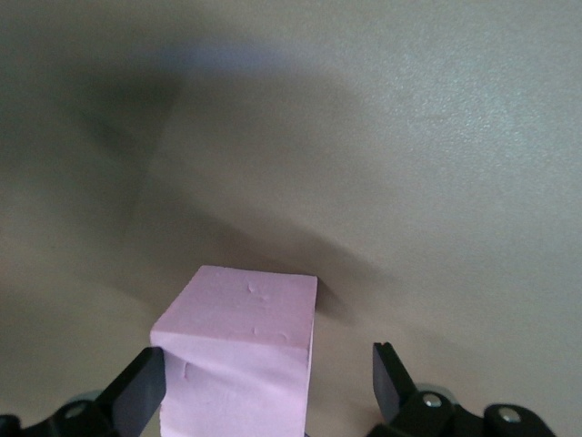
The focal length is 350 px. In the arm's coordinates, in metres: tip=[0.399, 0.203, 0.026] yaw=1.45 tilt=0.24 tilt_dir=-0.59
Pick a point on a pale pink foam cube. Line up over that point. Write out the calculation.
Pale pink foam cube: pixel (237, 356)
Spot straight below the gripper: (269, 348)
Gap right in the picture: about -0.008 m
Gap up in the picture: about 0.017 m (measured parallel to the ground, though from here the point appears below the landing spot)
Picture right, in the arm's axes = (cos(yaw), sin(yaw)) = (cos(1.45), sin(1.45)) = (0.121, 0.993)
Picture up, in the arm's axes = (-sin(yaw), cos(yaw)) = (-0.993, 0.121)
Move = gap right * picture right + gap up * picture up = -0.008 * (0.121, 0.993) + 0.017 * (-0.993, 0.121) = (-0.018, -0.006) m
Target = tip + move = (0.399, 0.203) + (-0.018, -0.006) = (0.381, 0.197) m
Length of the move = sqrt((-0.018)^2 + (-0.006)^2) = 0.019 m
Lined up before moving (within 0.02 m)? 0.019 < 0.02, so yes
